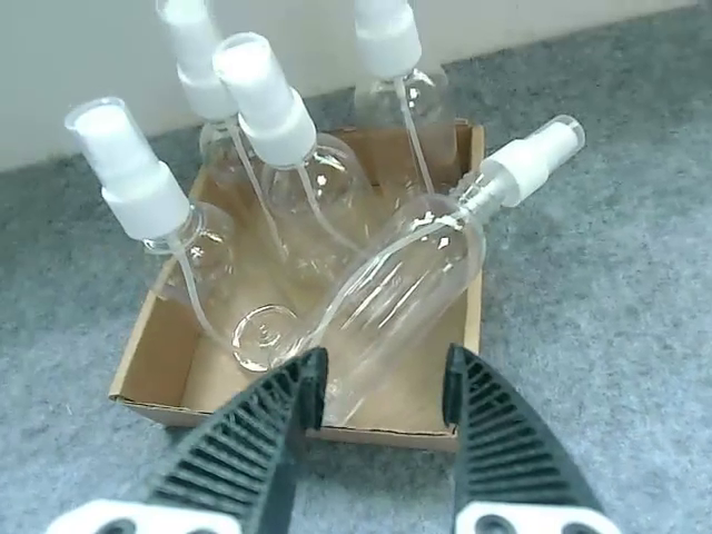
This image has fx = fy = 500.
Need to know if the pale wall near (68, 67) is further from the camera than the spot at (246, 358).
yep
